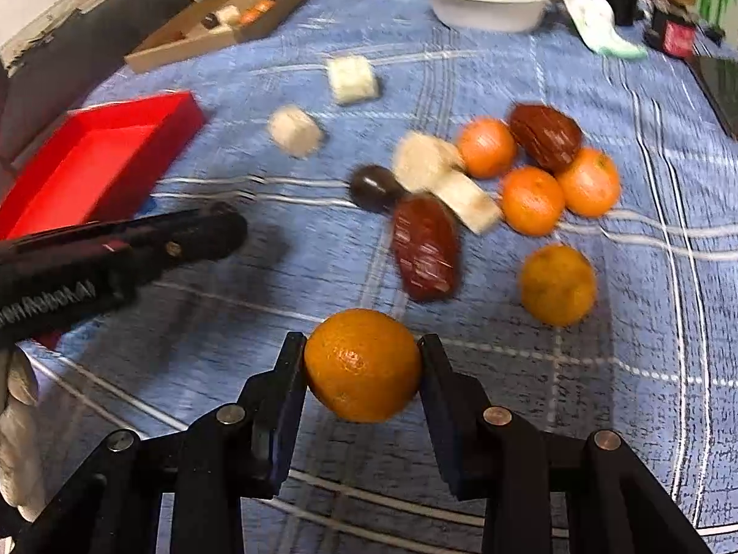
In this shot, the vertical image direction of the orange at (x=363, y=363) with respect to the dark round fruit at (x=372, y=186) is down.
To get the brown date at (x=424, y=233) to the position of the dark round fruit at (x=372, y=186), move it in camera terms 2 cm to the left, 3 cm up and 4 cm forward.
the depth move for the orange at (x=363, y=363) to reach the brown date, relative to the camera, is farther
